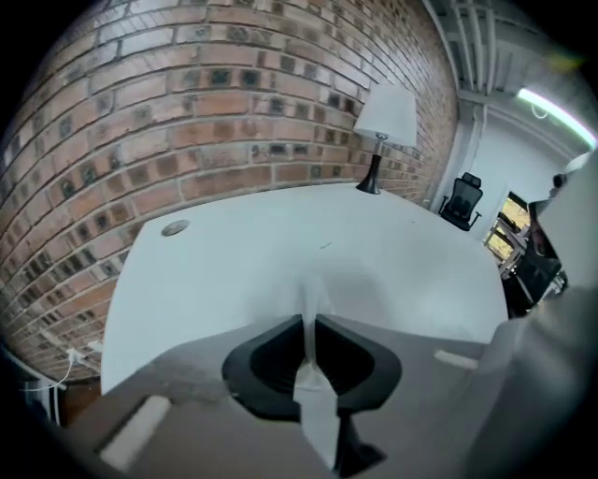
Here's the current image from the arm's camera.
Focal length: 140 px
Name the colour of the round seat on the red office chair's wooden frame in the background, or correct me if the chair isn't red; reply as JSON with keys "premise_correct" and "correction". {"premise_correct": false, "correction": "The office chair in the background is black, not red."}
Tell me the distance from the viewpoint to the table at pixel column 216, row 272. I need it in mm. 153mm
how about the lamp at pixel column 385, row 121, is it farther than 600mm from the camera
Reply YES or NO. NO
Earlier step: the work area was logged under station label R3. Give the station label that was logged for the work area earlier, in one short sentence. The work area was logged under station label R3.
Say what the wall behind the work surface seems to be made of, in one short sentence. The wall seems to be made of bricks.
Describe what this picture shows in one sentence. A wide-angle view over a gripper with dark fingers shows a mostly bare white table with a lamp on it, with a wall alongside and an office area in the background.
